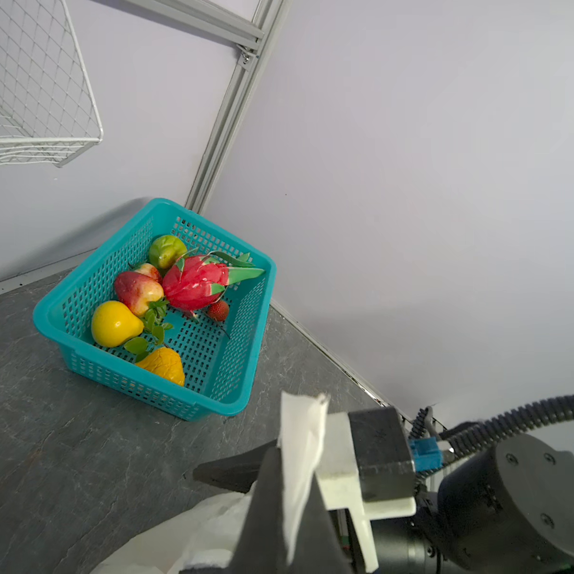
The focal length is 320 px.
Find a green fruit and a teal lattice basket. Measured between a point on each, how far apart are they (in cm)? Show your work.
Green fruit: at (167, 248), depth ≈ 58.4 cm
Teal lattice basket: at (218, 355), depth ≈ 55.7 cm
Gap across the image ≈ 20.1 cm
Depth gap = 58.4 - 55.7 = 2.7 cm
Straight-line distance = √(gap across the image² + depth gap²) = √(20.1² + 2.7²) = 20.3 cm
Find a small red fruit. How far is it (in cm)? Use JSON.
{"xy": [218, 312], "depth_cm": 59.5}
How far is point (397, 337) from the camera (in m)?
0.719
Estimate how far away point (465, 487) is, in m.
0.186
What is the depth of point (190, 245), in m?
0.644
